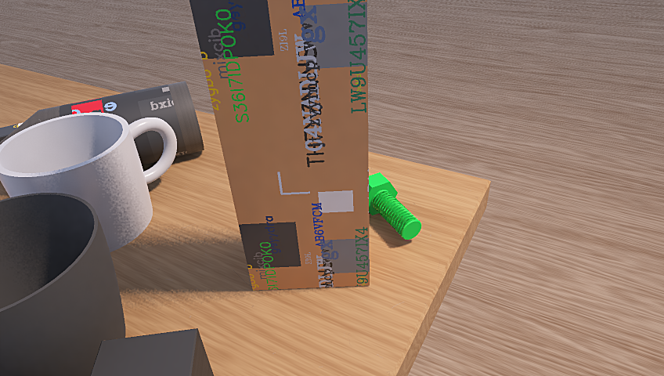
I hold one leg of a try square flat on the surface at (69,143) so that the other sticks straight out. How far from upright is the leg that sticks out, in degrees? 89
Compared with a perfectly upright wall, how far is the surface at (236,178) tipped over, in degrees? 0
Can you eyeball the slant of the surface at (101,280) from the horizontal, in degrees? 85
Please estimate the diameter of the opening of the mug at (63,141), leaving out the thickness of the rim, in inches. 3.0
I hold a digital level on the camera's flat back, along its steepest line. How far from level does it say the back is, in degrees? 54
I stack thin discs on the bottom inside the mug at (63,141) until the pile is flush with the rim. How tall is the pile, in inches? 2.7
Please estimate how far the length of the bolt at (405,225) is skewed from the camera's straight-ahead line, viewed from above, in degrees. 24
